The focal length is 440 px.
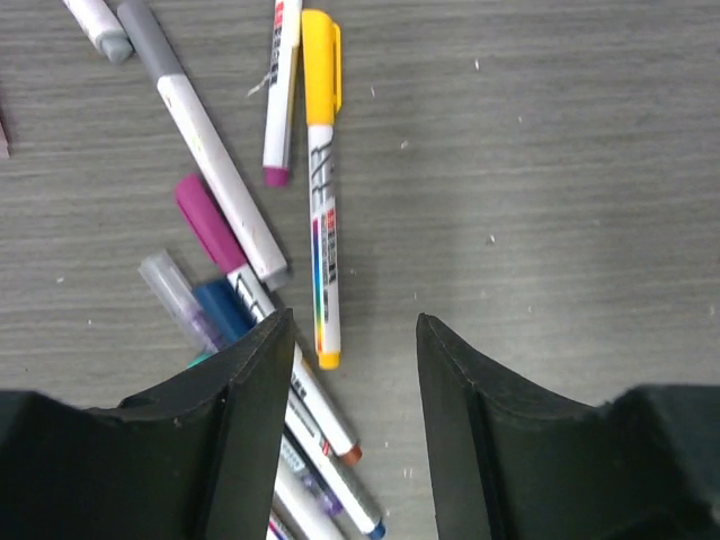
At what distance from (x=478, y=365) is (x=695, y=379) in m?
0.16

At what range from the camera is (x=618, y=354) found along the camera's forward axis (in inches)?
7.68

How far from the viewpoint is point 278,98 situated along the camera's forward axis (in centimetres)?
17.0

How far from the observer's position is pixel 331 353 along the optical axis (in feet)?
0.61

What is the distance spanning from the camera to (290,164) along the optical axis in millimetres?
180

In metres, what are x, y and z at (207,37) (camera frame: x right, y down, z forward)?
(-0.061, -0.093, 0.175)

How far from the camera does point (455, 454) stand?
0.09 m

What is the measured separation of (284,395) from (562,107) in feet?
0.51

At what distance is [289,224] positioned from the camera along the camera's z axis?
0.614 feet

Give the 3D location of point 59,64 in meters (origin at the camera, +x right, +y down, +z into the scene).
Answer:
(-0.122, -0.083, 0.177)

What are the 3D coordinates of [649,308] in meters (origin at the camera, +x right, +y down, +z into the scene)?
(0.127, 0.017, 0.191)

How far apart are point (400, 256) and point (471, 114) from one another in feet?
0.21

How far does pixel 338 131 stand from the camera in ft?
0.59

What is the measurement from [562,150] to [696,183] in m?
0.06

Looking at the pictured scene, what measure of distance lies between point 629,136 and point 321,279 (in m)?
0.14

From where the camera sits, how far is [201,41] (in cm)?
17.6

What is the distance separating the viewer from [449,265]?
7.45 inches

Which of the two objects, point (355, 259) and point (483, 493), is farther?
point (355, 259)

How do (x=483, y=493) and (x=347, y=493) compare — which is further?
(x=347, y=493)

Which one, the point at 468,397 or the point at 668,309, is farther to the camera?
the point at 668,309

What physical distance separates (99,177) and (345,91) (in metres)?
0.11

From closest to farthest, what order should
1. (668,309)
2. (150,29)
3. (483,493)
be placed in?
(483,493), (150,29), (668,309)

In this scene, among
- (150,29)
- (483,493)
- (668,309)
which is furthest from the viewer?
(668,309)
